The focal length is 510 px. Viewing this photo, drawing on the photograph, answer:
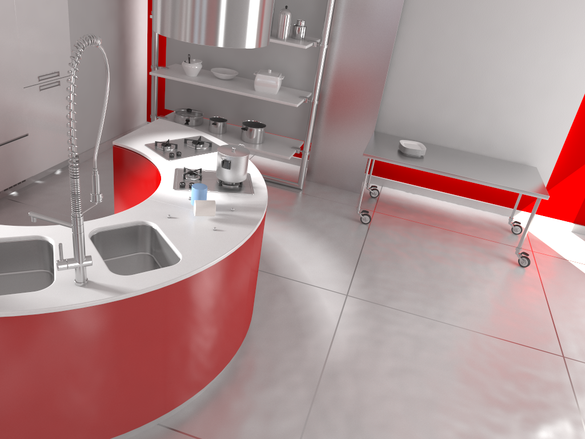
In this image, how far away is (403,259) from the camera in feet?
13.9

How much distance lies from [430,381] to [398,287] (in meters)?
0.95

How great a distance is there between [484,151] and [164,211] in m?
3.42

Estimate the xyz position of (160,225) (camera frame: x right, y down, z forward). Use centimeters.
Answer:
(-64, 3, 245)

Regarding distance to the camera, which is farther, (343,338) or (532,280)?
(532,280)

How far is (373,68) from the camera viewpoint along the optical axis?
4.73 meters

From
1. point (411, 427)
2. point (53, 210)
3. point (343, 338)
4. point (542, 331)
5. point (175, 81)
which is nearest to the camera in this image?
point (411, 427)

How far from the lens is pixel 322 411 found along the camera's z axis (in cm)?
271

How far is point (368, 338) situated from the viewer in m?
3.29

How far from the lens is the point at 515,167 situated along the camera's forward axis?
462 centimetres

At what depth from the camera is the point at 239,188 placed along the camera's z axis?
2927 mm

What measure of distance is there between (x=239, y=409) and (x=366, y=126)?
3178mm

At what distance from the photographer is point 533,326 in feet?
12.0

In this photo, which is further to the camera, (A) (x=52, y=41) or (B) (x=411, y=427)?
(A) (x=52, y=41)

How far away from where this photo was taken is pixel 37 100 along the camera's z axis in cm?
423

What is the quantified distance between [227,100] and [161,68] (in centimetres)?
73

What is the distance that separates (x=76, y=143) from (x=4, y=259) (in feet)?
9.60

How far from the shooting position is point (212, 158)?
3.28m

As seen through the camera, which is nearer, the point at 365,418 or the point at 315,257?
the point at 365,418

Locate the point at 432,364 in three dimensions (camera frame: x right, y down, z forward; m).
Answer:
(0.87, 0.91, 3.15)

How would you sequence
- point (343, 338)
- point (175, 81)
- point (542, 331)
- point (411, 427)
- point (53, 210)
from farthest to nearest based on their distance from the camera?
point (175, 81)
point (53, 210)
point (542, 331)
point (343, 338)
point (411, 427)

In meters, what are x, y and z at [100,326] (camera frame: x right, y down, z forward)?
(-0.74, 0.41, 1.96)

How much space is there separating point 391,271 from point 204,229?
2.03 metres
